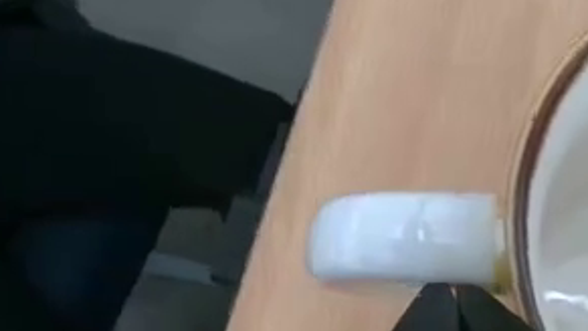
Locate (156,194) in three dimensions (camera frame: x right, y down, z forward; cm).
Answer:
(-12.2, 2.8, 62.5)

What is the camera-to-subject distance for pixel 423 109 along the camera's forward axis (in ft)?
0.700

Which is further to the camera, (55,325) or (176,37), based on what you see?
(176,37)

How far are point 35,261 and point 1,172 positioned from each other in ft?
0.282

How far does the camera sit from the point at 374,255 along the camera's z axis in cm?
12.9

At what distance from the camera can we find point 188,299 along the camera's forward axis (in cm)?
99.6

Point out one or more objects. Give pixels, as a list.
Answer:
- handle joins (512, 267)

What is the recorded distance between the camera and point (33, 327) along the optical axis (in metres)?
0.617

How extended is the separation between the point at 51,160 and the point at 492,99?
0.506m

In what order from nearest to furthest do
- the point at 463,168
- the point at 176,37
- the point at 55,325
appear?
the point at 463,168, the point at 55,325, the point at 176,37

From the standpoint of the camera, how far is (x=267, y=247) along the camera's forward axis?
0.695 feet

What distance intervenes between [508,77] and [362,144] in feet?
0.174

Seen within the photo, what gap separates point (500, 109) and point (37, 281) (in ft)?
1.754

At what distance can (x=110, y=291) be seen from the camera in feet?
2.130

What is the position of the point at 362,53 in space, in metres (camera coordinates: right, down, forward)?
(0.024, -0.038, 0.223)

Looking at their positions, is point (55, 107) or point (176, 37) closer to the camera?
point (55, 107)

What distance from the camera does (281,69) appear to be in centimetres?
110.7

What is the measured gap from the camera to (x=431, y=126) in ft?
0.693
